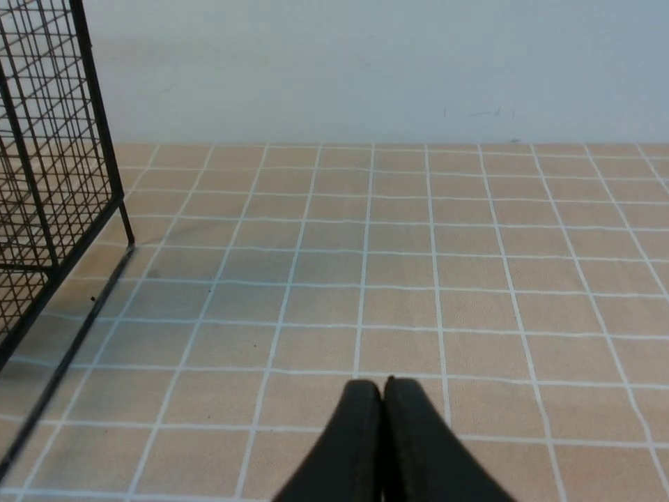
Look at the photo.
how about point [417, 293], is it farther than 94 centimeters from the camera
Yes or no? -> No
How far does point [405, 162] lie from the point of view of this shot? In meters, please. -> ~0.568 meters
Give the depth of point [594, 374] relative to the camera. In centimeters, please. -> ~35.0 centimeters
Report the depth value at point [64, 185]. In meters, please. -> ~0.539 meters
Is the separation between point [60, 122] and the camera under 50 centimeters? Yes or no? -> No
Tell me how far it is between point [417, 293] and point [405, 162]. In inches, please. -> ~7.4 inches
